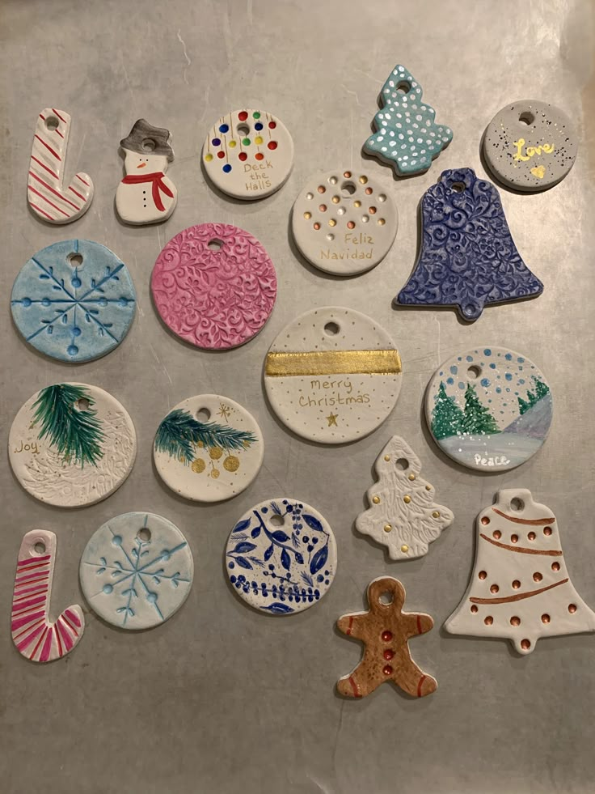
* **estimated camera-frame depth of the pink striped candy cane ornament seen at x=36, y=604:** 412 mm
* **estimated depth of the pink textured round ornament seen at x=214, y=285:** 417 mm
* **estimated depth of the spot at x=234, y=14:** 437 mm
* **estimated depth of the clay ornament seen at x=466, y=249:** 419 mm
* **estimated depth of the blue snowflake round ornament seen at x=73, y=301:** 420 mm
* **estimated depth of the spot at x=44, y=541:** 414 mm
